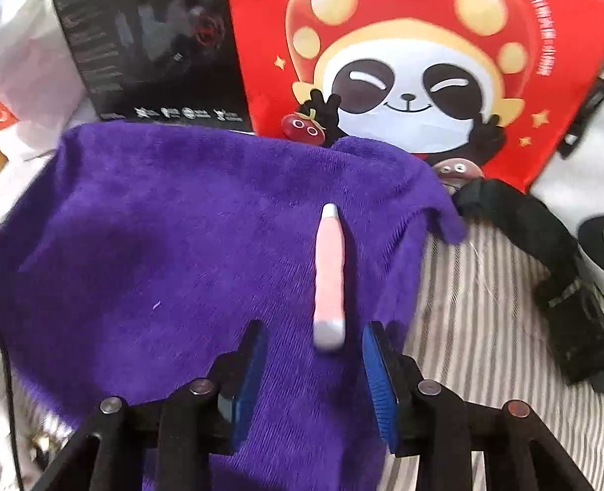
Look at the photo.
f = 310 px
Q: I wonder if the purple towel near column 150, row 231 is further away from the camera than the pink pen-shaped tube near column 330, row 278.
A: Yes.
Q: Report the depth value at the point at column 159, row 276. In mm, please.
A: 181
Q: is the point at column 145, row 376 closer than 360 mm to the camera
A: Yes.
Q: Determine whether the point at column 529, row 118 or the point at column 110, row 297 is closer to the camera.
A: point at column 529, row 118
